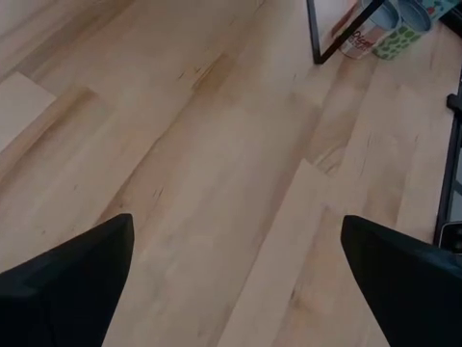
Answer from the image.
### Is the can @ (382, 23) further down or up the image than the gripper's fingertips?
up

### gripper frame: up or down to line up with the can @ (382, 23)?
up

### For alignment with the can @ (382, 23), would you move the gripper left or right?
right

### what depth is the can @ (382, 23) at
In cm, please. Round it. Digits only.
39

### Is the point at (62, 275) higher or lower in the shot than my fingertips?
lower

